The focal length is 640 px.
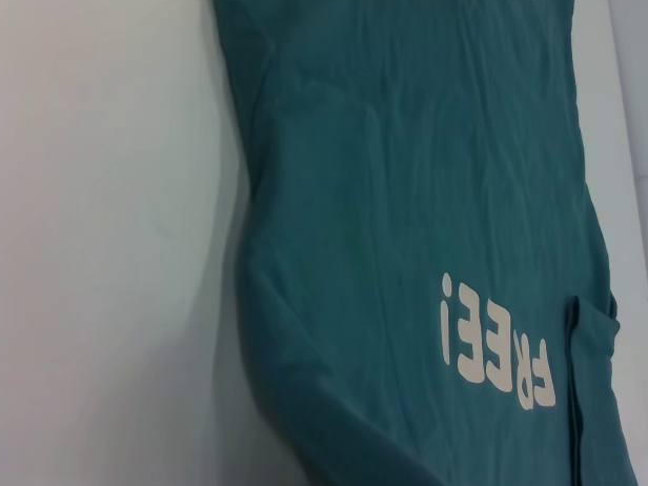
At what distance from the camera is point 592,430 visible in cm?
49.9

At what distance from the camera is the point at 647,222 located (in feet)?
3.008

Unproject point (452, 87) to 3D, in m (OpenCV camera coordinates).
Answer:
(0.083, -0.100, 0.414)

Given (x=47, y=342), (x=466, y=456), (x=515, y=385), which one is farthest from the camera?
(x=515, y=385)

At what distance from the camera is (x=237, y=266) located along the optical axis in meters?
0.221

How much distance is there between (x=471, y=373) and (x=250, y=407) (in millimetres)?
176

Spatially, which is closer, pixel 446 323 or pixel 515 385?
pixel 446 323

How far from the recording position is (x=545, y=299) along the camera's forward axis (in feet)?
1.583

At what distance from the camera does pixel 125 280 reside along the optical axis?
182mm

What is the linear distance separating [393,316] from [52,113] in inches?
6.78

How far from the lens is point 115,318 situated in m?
0.176

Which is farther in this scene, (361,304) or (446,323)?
(446,323)

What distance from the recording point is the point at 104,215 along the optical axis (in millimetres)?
181

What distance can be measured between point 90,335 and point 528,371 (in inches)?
12.92

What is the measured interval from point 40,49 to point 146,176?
4.4cm

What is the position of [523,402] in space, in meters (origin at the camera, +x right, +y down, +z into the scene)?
(0.126, 0.101, 0.407)

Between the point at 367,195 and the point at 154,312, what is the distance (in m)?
0.130

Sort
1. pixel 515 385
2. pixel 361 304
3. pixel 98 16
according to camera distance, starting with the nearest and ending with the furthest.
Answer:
pixel 98 16
pixel 361 304
pixel 515 385

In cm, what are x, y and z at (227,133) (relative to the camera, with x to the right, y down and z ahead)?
(-3.5, -4.0, 23.0)

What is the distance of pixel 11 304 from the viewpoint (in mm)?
154

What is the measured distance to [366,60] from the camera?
0.324m

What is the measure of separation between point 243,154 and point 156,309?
73mm

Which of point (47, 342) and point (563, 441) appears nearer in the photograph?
point (47, 342)
